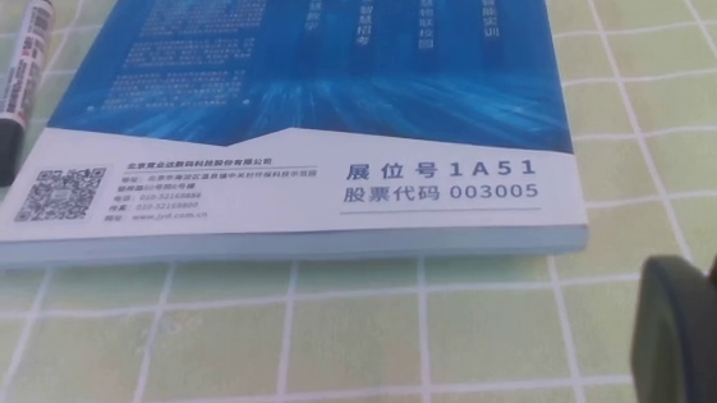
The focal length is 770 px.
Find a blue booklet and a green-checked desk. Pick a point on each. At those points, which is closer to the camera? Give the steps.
Blue booklet: pixel (320, 50), depth ~ 34.2 cm
Green-checked desk: pixel (422, 371), depth ~ 25.5 cm
Compare the depths: 25.5 < 34.2
Closer: green-checked desk
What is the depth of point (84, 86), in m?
0.340
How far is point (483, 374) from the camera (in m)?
0.253
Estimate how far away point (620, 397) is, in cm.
24.5
